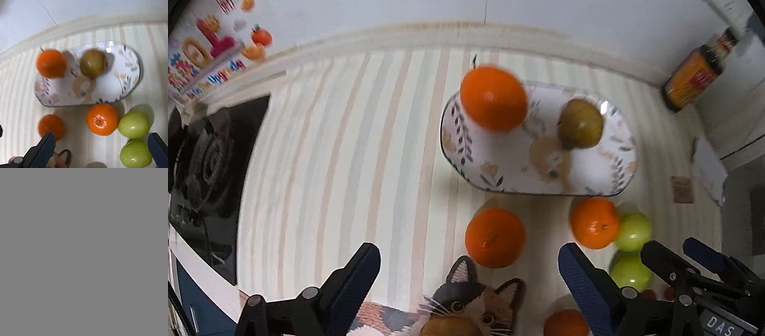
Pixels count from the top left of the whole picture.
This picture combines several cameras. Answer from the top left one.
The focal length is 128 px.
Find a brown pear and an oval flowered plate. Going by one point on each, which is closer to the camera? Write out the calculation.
Brown pear: pixel (93, 62), depth ≈ 25.5 cm
Oval flowered plate: pixel (108, 86), depth ≈ 29.3 cm
Depths: 25.5 < 29.3
Closer: brown pear
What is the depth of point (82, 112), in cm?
29.9
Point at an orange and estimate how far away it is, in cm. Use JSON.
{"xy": [52, 63], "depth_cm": 28.1}
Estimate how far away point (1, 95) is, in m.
0.41
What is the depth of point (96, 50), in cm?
26.2
